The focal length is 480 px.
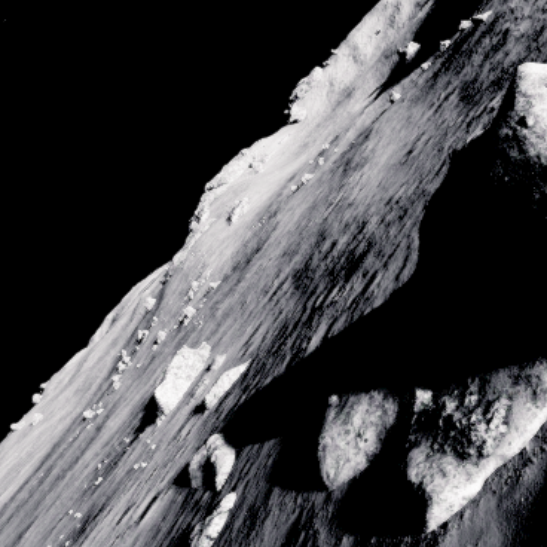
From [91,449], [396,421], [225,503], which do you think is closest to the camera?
[396,421]

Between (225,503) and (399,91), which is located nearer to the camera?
(225,503)

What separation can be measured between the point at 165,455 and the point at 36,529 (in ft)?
78.3

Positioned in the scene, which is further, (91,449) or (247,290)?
(91,449)

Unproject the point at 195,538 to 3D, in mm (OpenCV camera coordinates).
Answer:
(-2094, 7190, 13333)

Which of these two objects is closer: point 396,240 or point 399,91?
point 396,240

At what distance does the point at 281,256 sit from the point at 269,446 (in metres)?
32.0

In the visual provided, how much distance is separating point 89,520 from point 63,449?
54.7m

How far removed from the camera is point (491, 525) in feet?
18.2

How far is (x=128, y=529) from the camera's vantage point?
69.8 ft

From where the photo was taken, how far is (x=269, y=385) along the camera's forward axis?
1905cm

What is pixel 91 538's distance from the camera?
24992 millimetres

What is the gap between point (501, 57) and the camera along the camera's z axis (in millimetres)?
30305

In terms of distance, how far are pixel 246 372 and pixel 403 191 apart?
12643mm

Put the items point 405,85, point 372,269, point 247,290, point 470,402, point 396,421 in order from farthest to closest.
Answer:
point 405,85
point 247,290
point 372,269
point 396,421
point 470,402

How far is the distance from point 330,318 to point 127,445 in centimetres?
2575

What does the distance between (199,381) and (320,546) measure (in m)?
24.2

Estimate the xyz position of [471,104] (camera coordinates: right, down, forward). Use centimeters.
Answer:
(1165, -992, 2707)

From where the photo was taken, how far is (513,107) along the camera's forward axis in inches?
283

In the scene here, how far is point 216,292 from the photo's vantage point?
70063mm

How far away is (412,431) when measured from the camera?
8.03m

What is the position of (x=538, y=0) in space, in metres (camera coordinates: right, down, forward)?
(19.32, -19.87, 33.12)

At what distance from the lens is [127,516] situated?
2293 cm
